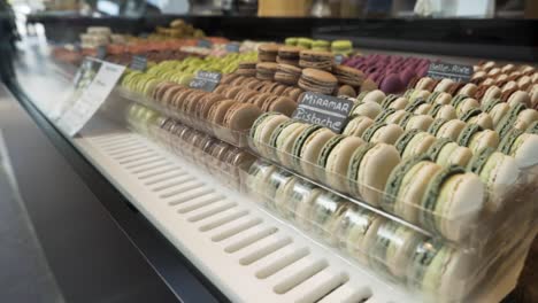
Query: Is the macaron at (452, 202) more than 0.077 m in width? (Y/N)
Result: N.
Query: How long is the green macaron at (435, 196)? Use a full sentence.
Result: The actual length of the green macaron at (435, 196) is close to 0.045 m.
Query: Along the viewing direction, how far away is the green macaron at (435, 196)? Use a full sentence.
Result: The depth of the green macaron at (435, 196) is 0.413 m.
Query: Compute the depth of the brown macaron at (240, 116) in camera coordinates. Use a full sentence.
Result: The camera is separated from the brown macaron at (240, 116) by 0.587 m.
